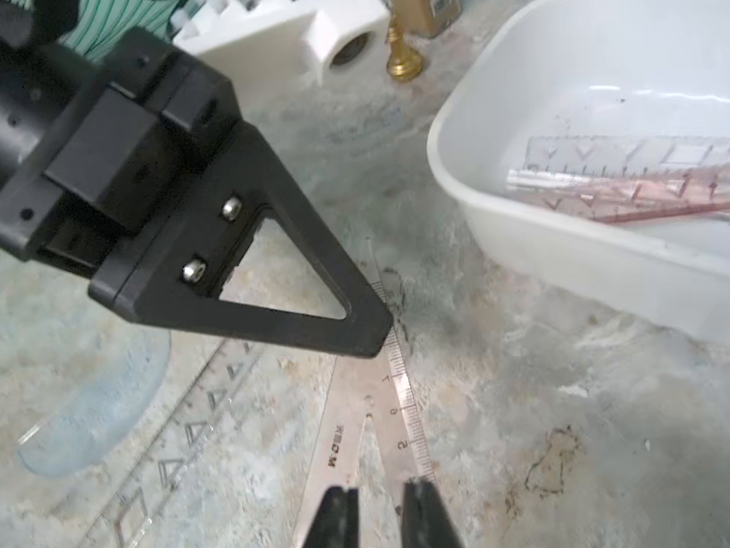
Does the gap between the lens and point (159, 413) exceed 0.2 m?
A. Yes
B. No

A.

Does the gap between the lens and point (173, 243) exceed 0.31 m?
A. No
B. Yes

A.

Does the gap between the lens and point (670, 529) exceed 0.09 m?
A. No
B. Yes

B.

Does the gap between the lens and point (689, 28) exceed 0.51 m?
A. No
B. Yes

A.

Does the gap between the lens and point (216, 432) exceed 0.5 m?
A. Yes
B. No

B.

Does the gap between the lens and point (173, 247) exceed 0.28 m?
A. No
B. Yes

A.

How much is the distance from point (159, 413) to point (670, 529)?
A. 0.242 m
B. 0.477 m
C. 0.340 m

A.

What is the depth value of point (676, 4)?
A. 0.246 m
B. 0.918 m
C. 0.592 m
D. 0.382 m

A.

